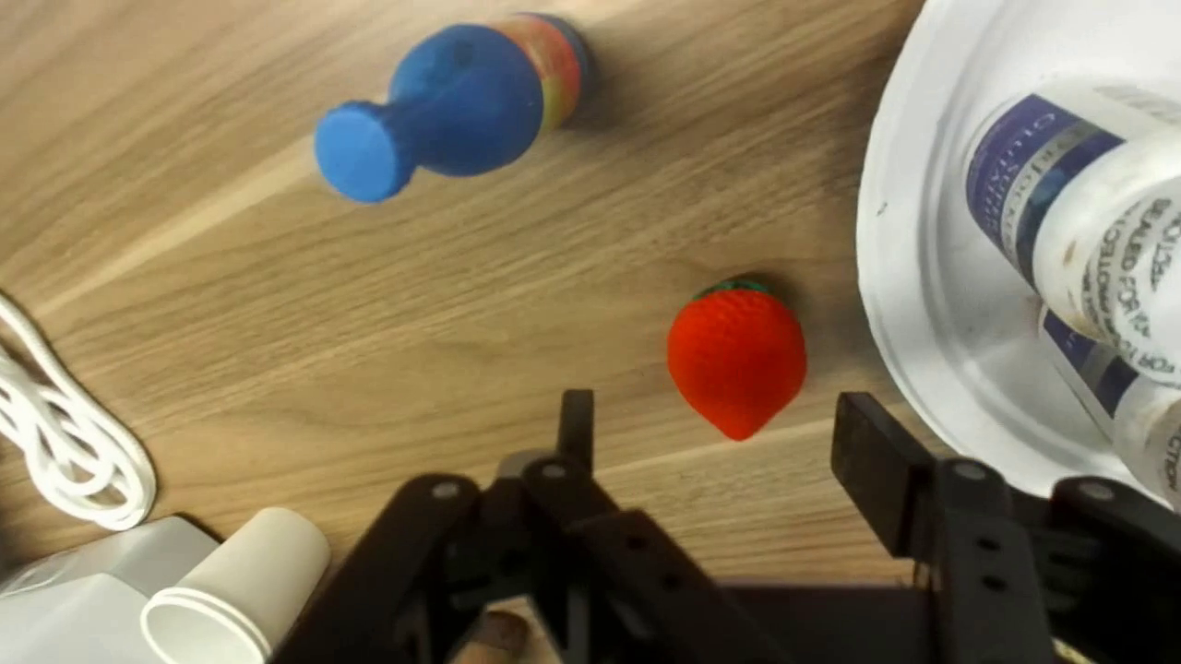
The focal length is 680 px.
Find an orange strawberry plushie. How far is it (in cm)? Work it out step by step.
Position in the image: (735, 335)
Edge pixels: (687, 305), (786, 404)
Apparent span = √((786 − 687)² + (404 − 305)²) = 140 px
Physical span ≈ 4.0 cm
Depth = focal length × physical span ÷ apparent span = 680 × 4.0 ÷ 140 = 19.4 cm
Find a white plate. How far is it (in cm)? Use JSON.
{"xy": [948, 298], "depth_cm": 20.1}
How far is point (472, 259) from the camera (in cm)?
24.9
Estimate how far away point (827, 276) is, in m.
0.219
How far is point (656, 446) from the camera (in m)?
0.269
